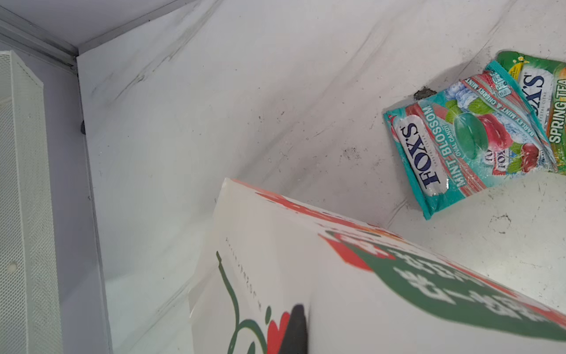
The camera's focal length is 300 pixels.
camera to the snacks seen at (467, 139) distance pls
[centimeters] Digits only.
31.6
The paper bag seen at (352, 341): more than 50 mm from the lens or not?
yes
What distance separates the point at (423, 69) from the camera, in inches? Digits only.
14.8
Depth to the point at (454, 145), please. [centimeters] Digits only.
32.3
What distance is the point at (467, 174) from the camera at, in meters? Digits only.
0.320
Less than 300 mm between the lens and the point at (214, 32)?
no
